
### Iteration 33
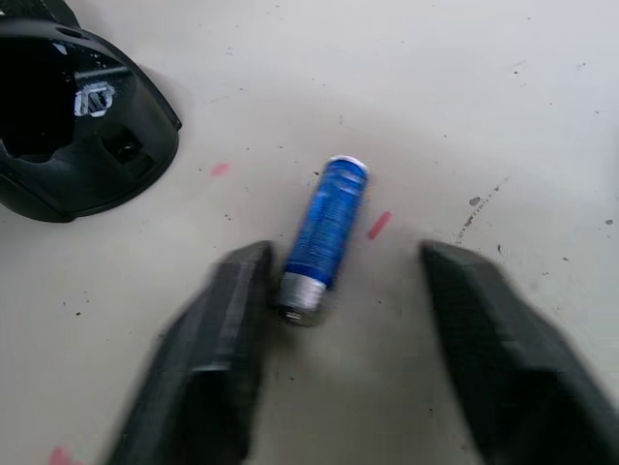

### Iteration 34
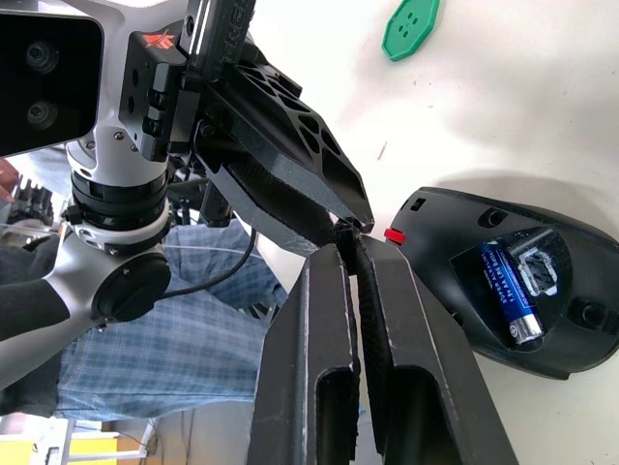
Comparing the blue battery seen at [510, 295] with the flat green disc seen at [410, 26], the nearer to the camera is the blue battery.
